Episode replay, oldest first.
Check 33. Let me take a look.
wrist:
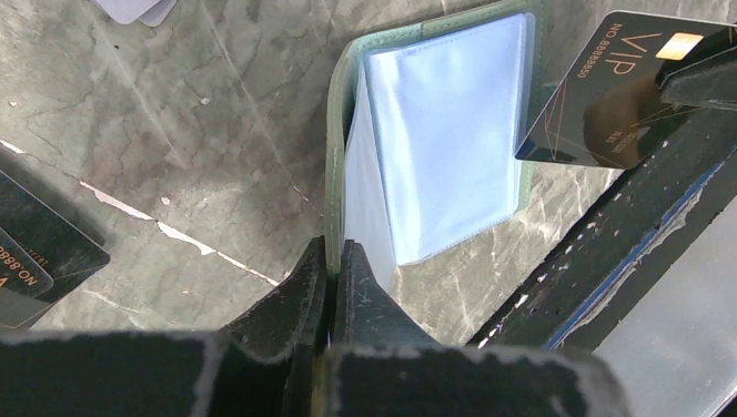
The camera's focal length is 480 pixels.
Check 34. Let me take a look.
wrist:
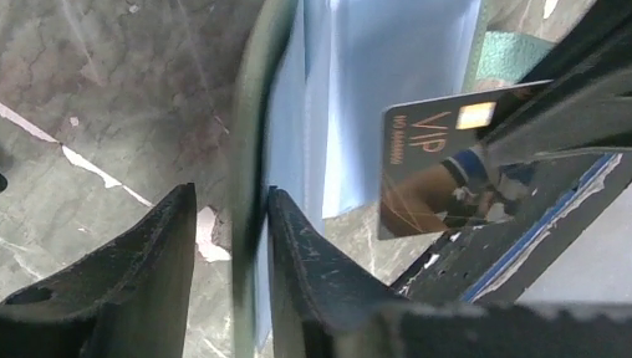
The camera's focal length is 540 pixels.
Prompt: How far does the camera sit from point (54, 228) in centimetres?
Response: 16.1

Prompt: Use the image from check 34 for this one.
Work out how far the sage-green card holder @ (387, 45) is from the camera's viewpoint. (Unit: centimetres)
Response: 18.7

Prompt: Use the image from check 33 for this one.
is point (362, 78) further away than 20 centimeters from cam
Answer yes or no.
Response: No

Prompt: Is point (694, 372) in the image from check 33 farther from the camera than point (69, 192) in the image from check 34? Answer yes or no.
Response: Yes

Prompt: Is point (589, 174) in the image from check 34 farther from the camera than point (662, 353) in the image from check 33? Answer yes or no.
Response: No

